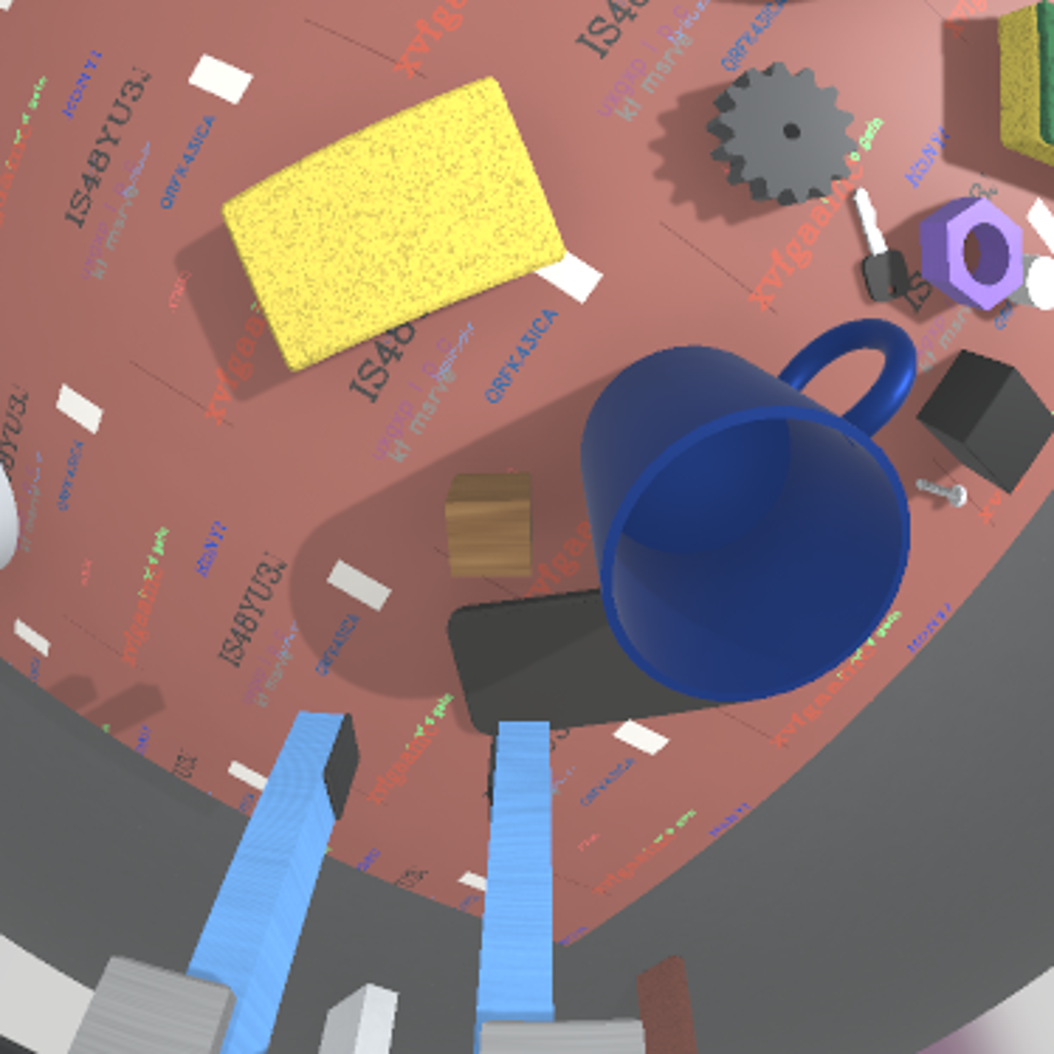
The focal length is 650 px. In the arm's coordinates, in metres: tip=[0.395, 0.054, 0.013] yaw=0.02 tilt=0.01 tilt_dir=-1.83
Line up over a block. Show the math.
Block: pixel (488, 525)
Going straight down, the gripper lands at: (473, 524)
Gap right in the image ≈ 0.006 m
Gap up in the image ≈ -0.001 m
Image right, in the arm's axes = (cos(yaw), sin(yaw)) = (cos(0.02), sin(0.02)) = (1.000, 0.020)
Image up, in the arm's axes = (-sin(yaw), cos(yaw)) = (-0.020, 1.000)
Move = gap right * image right + gap up * image up = 0.006 * (1.000, 0.020) + (-0.001) * (-0.020, 1.000) = (0.006, -0.001) m
Target = tip + move = (0.395, 0.054) + (0.006, -0.001) = (0.401, 0.053) m
Length of the move = sqrt(0.006^2 + (-0.001)^2) = 0.006 m
Already lined up (within 0.02 m)? 0.006 < 0.02, so yes
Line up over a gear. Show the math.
Gear: pixel (765, 142)
Going straight down, the gripper lands at: (473, 524)
Gap right in the image ≈ 0.099 m
Gap up in the image ≈ 0.135 m
Image right, in the arm's axes = (cos(yaw), sin(yaw)) = (cos(0.02), sin(0.02)) = (1.000, 0.020)
Image up, in the arm's axes = (-sin(yaw), cos(yaw)) = (-0.020, 1.000)
Move = gap right * image right + gap up * image up = 0.099 * (1.000, 0.020) + 0.135 * (-0.020, 1.000) = (0.096, 0.137) m
Target = tip + move = (0.395, 0.054) + (0.096, 0.137) = (0.491, 0.191) m
Length of the move = sqrt(0.096^2 + 0.137^2) = 0.167 m
Already lined up (within 0.02 m)? 0.167 >= 0.02, so no
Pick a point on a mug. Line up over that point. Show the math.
Mug: pixel (745, 514)
Going straight down, the gripper lands at: (473, 524)
Gap right in the image ≈ 0.107 m
Gap up in the image ≈ -0.007 m
Image right, in the arm's axes = (cos(yaw), sin(yaw)) = (cos(0.02), sin(0.02)) = (1.000, 0.020)
Image up, in the arm's axes = (-sin(yaw), cos(yaw)) = (-0.020, 1.000)
Move = gap right * image right + gap up * image up = 0.107 * (1.000, 0.020) + (-0.007) * (-0.020, 1.000) = (0.107, -0.005) m
Target = tip + move = (0.395, 0.054) + (0.107, -0.005) = (0.502, 0.049) m
Length of the move = sqrt(0.107^2 + (-0.005)^2) = 0.107 m
Already lined up (within 0.02 m)? 0.107 >= 0.02, so no
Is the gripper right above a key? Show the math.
Key: pixel (880, 260)
Going straight down, the gripper lands at: (473, 524)
Gap right in the image ≈ 0.154 m
Gap up in the image ≈ 0.099 m
Image right, in the arm's axes = (cos(yaw), sin(yaw)) = (cos(0.02), sin(0.02)) = (1.000, 0.020)
Image up, in the arm's axes = (-sin(yaw), cos(yaw)) = (-0.020, 1.000)
Move = gap right * image right + gap up * image up = 0.154 * (1.000, 0.020) + 0.099 * (-0.020, 1.000) = (0.152, 0.102) m
Target = tip + move = (0.395, 0.054) + (0.152, 0.102) = (0.547, 0.156) m
Length of the move = sqrt(0.152^2 + 0.102^2) = 0.183 m
Lined up (within 0.02 m)? 0.183 >= 0.02, so no
